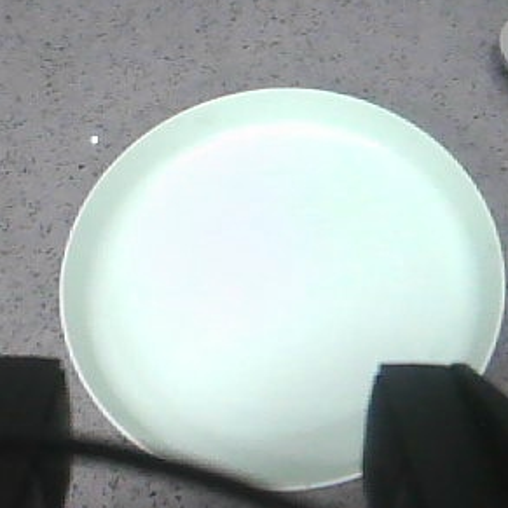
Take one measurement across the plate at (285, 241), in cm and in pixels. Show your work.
Actual size ≈ 18.2 cm
Opposite edges: (112, 424), (436, 145)
Size in the image = √((436 - 112)² + (424 - 145)²) = 428 px
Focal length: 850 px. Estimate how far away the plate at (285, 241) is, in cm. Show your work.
Depth = focal length · actual size / size in the image = 850 · 18.2 / 428 = 36.1 cm
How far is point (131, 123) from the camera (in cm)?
42.8
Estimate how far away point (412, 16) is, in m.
0.44
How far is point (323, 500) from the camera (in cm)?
32.6
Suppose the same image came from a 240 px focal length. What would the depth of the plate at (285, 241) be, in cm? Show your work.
Depth = focal length · actual size / size in the image = 240 · 18.2 / 428 = 10.2 cm
